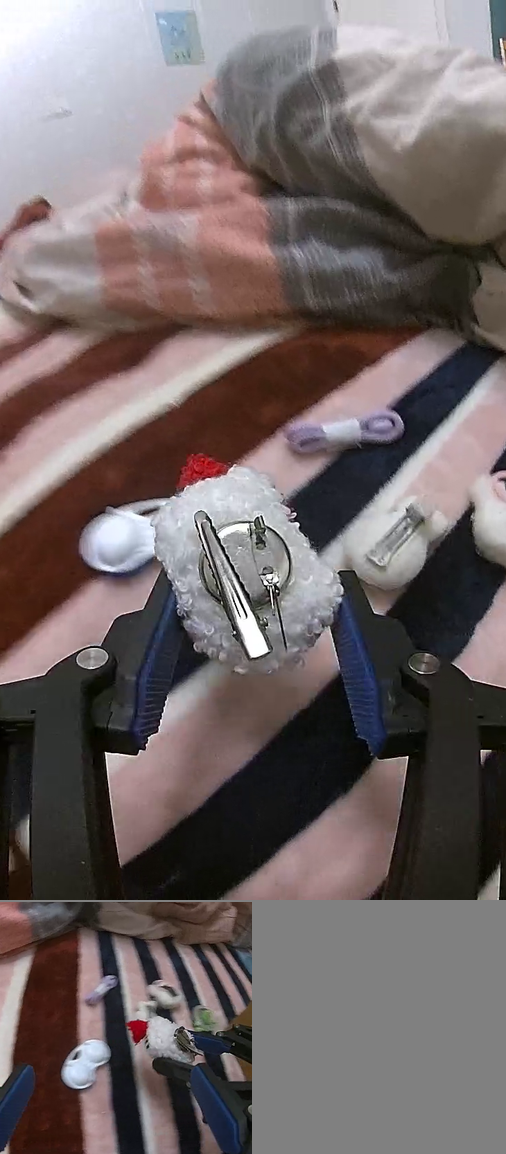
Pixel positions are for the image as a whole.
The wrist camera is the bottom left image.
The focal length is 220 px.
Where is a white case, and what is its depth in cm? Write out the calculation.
Pixel: (86, 1064)
Endpoints: (69, 1053), (96, 1071)
Apparent size = sqrt((96 - 69)^2 + (1071 - 1053)^2) = 32 px
Real size ≈ 3.4 cm
Distance = focal length * real size / apparent size = 220 * 3.4 / 32 = 23.4 cm
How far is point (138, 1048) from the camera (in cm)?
26.4
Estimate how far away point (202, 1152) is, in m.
0.200
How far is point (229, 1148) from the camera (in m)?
0.062
